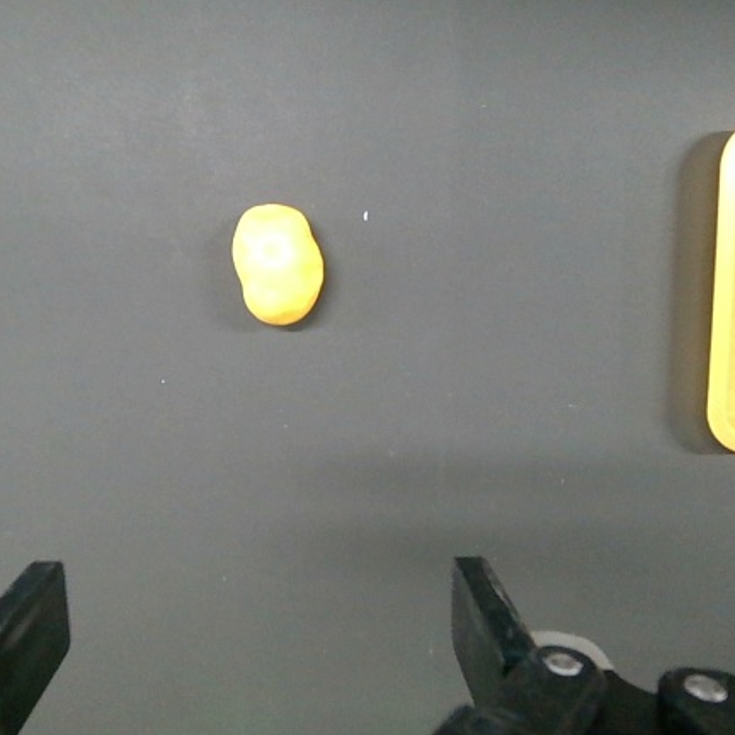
**Can you tell how far the lumpy yellow-tan potato is from the camera (centimetres)? Return JSON.**
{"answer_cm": 49.3}

**Ignore everything else; how wide is the lumpy yellow-tan potato (centimetres)? Return JSON.**
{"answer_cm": 6.3}

**Can u tell how long the lumpy yellow-tan potato is
(in centimetres) Return JSON.**
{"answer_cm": 9.5}

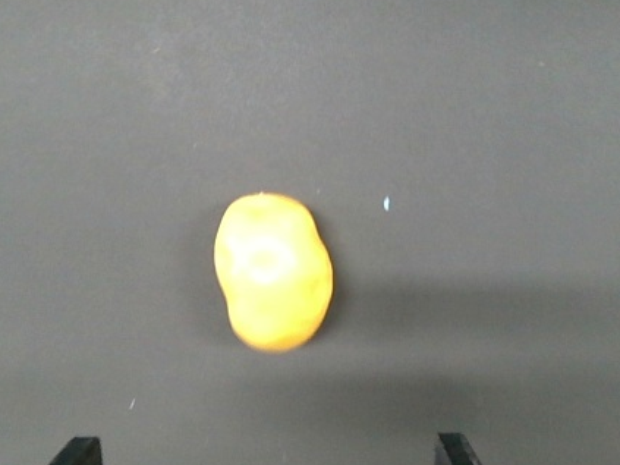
**Can you tell how far the lumpy yellow-tan potato is from the camera (centimetres)? Return JSON.**
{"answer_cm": 32.0}

